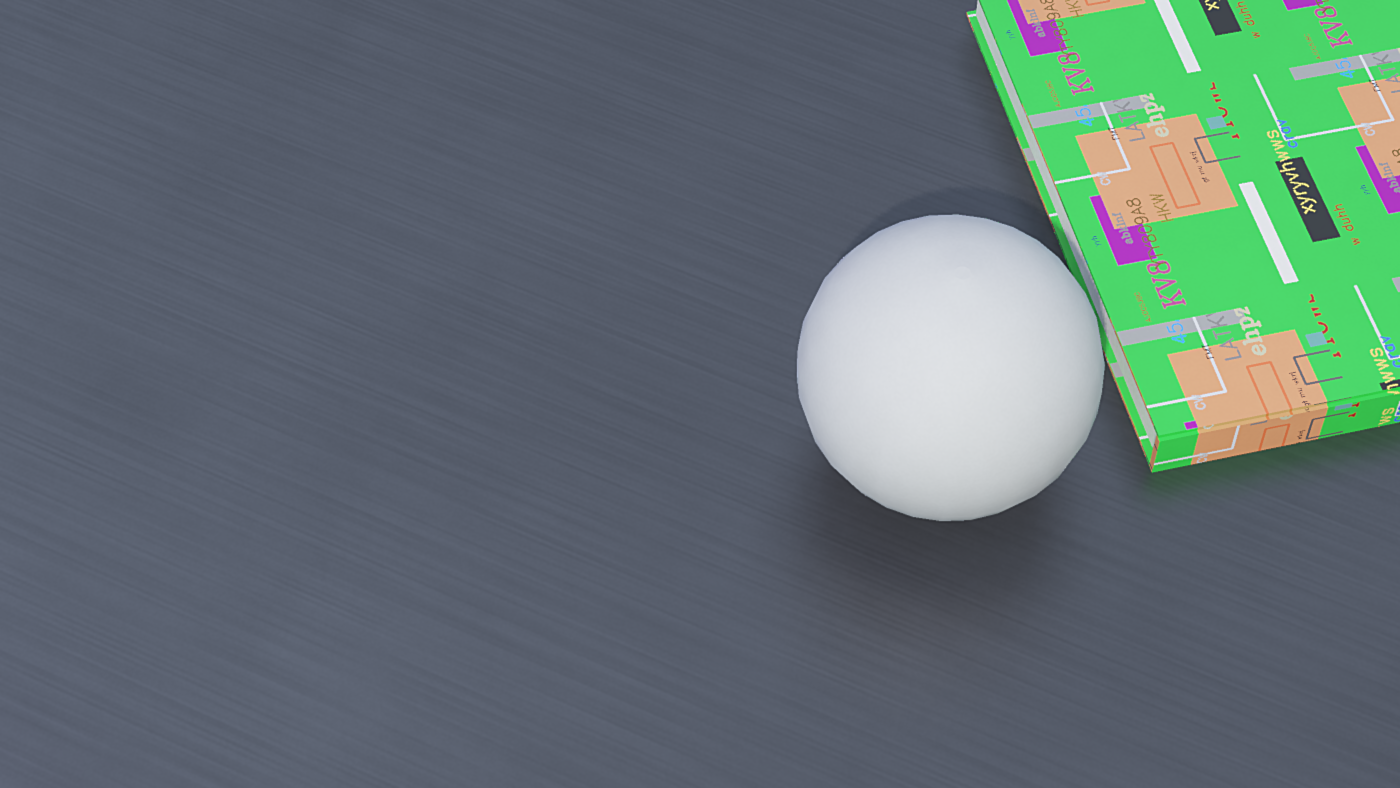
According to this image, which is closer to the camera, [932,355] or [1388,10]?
[932,355]

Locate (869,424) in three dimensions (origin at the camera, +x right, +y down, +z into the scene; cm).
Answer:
(3.6, 0.6, 59.7)

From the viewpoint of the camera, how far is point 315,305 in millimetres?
672

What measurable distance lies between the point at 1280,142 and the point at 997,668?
0.158 metres

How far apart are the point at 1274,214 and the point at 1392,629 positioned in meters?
0.108

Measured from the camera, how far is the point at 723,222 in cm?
68.8

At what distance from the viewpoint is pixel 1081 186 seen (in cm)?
67.8

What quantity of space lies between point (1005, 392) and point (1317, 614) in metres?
0.094

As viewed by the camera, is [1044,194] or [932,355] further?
[1044,194]

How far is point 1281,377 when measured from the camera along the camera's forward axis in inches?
25.42

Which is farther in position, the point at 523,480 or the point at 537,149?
the point at 537,149

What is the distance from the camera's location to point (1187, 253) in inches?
26.23

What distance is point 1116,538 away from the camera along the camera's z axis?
0.636m

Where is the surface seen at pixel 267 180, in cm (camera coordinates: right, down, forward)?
(-10.5, -5.2, 69.4)

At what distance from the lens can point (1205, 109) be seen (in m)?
0.692

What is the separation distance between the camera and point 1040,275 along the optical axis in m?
0.600

